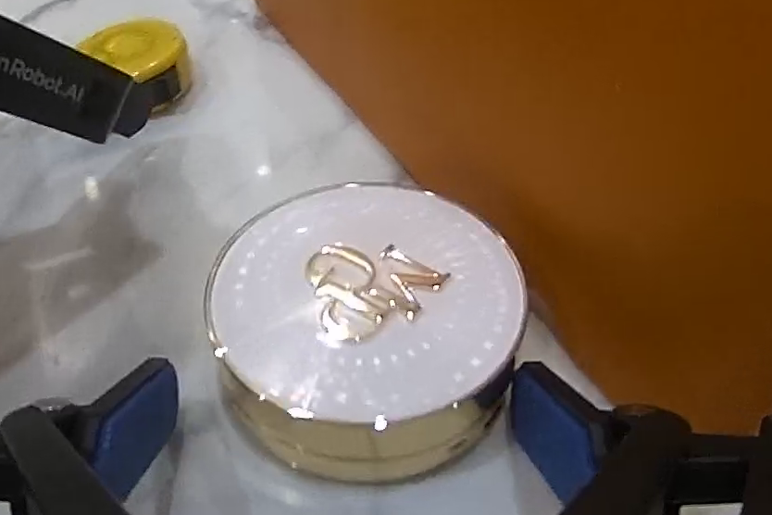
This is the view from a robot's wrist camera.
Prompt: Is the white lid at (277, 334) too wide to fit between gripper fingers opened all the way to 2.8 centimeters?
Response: Yes

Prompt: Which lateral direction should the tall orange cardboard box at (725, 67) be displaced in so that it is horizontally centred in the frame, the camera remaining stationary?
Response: left

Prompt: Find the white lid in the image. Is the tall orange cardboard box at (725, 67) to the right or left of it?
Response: right

